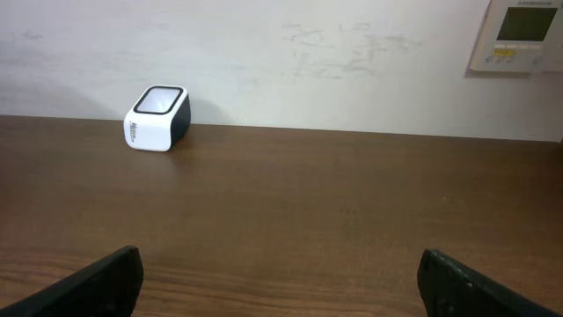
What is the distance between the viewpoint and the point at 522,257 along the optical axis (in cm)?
33.0

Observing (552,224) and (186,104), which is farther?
(186,104)

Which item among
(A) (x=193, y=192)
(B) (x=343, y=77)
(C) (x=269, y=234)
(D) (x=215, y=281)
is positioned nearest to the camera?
(D) (x=215, y=281)

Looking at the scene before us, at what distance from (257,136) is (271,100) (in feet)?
0.285

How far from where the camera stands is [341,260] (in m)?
0.321

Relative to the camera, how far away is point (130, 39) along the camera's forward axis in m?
0.585

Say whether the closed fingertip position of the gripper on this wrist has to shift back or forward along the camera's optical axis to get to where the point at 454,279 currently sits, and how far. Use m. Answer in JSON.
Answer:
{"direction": "back", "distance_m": 0.019}

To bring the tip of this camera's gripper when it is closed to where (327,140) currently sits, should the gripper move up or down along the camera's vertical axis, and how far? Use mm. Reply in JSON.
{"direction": "up", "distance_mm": 70}

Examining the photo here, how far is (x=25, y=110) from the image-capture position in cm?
68.9

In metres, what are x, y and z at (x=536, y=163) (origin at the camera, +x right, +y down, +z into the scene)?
(0.490, 0.011, 0.538)

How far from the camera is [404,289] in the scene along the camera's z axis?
289 mm

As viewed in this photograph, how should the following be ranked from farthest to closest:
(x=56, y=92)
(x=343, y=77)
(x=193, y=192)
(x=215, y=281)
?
(x=56, y=92)
(x=343, y=77)
(x=193, y=192)
(x=215, y=281)

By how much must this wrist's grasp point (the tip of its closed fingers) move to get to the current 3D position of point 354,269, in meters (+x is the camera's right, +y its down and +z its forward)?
(0.083, 0.088, 0.215)

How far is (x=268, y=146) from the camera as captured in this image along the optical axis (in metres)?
0.567

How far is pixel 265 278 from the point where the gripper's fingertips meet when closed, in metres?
0.222

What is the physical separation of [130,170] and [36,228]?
0.496 feet

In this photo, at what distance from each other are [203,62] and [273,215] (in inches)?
14.97

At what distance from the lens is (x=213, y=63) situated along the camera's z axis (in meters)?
0.599

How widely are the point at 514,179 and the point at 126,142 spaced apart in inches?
28.13

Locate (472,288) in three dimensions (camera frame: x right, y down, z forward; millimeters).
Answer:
(47, 32, 69)

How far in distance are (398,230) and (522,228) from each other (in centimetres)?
17.0

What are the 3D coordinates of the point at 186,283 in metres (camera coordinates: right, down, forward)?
(-0.094, 0.129, 0.288)

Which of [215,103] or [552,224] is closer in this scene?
[552,224]

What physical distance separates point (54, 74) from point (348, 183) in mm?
681

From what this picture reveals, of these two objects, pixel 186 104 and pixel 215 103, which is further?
pixel 215 103

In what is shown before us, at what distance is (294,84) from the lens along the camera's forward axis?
0.608 m

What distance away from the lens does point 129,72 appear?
62.1 cm
